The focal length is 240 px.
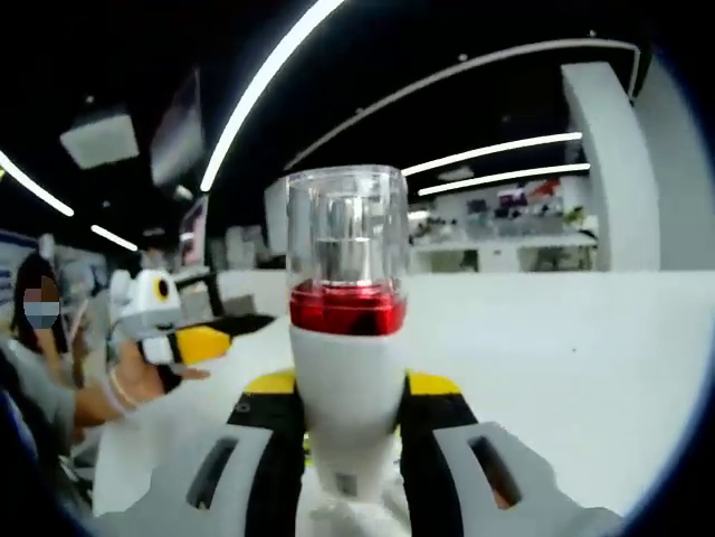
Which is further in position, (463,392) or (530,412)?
(463,392)

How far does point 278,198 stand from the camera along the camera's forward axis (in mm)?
4613

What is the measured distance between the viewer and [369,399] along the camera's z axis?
0.229 ft

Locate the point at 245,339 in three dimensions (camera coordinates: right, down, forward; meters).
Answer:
(-0.276, 0.182, 0.537)

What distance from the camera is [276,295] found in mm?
2102

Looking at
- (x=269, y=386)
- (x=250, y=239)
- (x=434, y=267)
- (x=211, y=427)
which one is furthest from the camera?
(x=250, y=239)

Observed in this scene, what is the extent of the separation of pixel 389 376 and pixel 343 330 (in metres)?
0.023

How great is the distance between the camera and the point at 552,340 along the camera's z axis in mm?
279

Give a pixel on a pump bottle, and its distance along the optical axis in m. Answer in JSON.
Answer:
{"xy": [346, 336], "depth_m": 0.067}

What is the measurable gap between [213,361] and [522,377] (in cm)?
54.9

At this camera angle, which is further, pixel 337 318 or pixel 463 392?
pixel 463 392

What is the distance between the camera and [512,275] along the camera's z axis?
0.740m

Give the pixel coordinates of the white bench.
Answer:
(559,358)

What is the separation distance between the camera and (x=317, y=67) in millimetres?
2019

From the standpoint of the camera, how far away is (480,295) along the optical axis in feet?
1.968

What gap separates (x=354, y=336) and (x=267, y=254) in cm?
505.7

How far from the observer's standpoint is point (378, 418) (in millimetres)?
72

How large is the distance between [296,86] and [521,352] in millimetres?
3335

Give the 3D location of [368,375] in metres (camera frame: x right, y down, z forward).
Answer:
(0.004, 0.034, 0.069)
